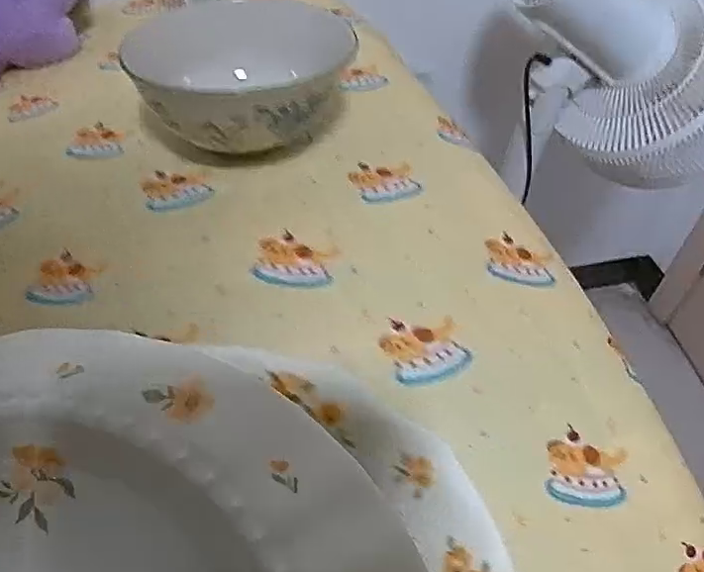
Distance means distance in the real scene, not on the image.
Query: Estimate the distance that separates the point at 620,483 and the point at 692,317.
Result: 45.3 inches
Query: From this vantage point, how far off is the point at 692,317?
Result: 47.1 inches
Query: How far back from the lens is the point at 95,405?
Result: 4.9 inches
Query: In this picture, how far from the camera is the point at 13,97?
Result: 15.8 inches
Query: Is the point at 620,483 more in the foreground than the point at 690,326?
Result: Yes
Query: farther from camera: the point at 575,213 than the point at 7,238?
Result: Yes
